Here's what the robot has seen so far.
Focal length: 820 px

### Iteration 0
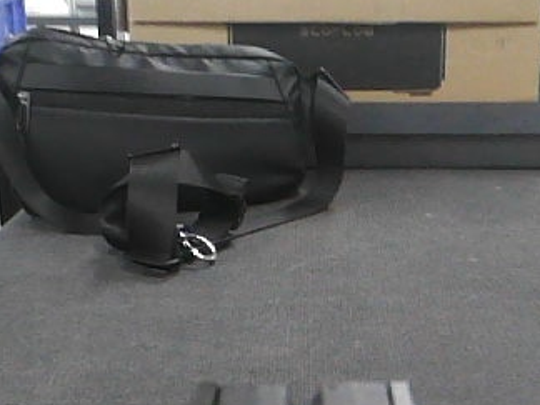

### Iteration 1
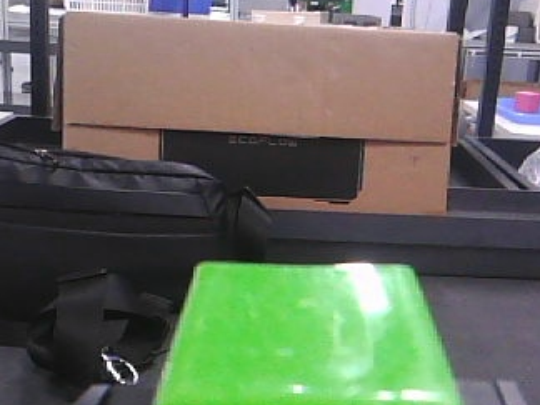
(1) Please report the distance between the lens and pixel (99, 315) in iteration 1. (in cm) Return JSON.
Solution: {"result_cm": 68.3}
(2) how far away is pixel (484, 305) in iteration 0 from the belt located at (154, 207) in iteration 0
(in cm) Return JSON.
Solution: {"result_cm": 25.3}
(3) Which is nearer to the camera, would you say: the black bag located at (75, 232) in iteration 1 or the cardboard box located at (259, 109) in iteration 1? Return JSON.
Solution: {"result": "black bag"}
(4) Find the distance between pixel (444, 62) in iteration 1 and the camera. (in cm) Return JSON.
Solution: {"result_cm": 93.5}
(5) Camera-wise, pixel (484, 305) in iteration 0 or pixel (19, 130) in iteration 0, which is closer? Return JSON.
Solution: {"result": "pixel (484, 305) in iteration 0"}
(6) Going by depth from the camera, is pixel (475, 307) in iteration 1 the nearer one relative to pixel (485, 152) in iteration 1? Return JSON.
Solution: {"result": true}
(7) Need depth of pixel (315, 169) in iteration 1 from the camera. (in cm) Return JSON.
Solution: {"result_cm": 95.3}
